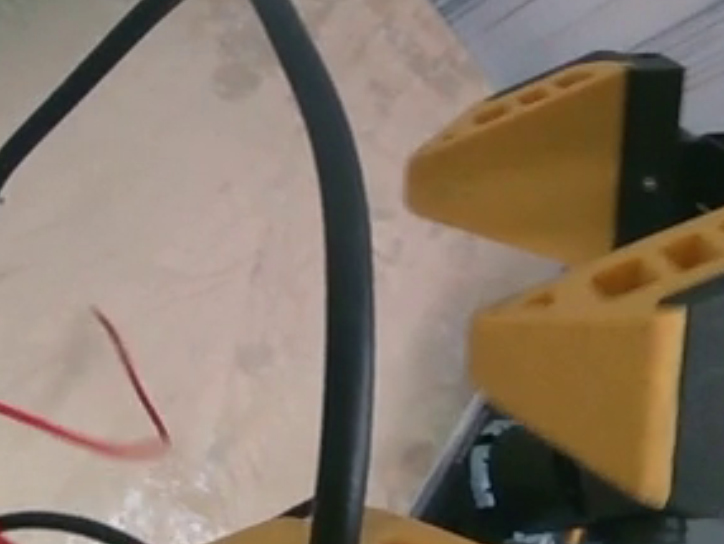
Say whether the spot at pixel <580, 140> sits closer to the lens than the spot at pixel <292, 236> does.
Yes.
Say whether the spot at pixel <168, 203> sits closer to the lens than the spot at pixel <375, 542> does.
No.
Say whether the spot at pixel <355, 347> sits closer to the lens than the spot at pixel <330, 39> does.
Yes.
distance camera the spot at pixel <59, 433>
43.3 cm.
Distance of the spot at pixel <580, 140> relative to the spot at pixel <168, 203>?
29.4 cm.
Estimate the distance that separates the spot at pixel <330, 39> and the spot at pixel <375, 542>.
56.9 cm.
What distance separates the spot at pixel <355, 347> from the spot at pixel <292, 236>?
48.4 cm.
